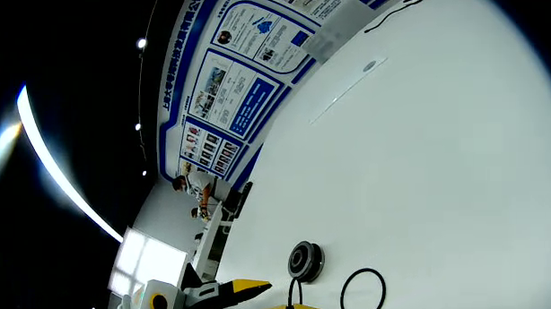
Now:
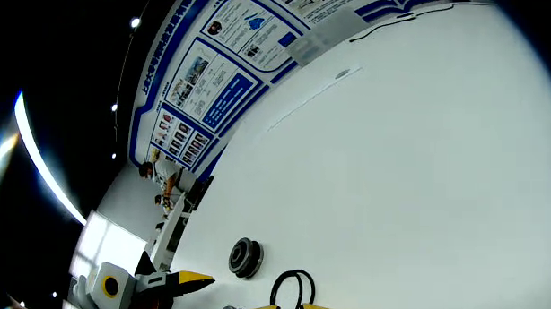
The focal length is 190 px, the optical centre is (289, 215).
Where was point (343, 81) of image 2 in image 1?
[371, 73]
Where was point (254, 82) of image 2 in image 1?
[275, 85]
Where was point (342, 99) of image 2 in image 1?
[377, 92]
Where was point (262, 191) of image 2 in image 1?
[312, 192]
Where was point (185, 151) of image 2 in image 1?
[216, 161]
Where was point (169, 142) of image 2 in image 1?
[199, 154]
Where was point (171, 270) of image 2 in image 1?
[220, 280]
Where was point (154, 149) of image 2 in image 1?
[185, 162]
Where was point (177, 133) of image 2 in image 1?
[206, 144]
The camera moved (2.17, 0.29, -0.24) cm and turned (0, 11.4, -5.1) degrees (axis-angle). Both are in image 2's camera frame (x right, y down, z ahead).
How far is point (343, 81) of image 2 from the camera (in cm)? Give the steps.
In image 1: (371, 73)
Lens distortion: too large to triangulate
Depth by eye ~ 29.3 cm
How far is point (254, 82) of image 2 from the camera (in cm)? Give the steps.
In image 1: (275, 85)
Lens distortion: too large to triangulate
Depth by eye ~ 183.7 cm
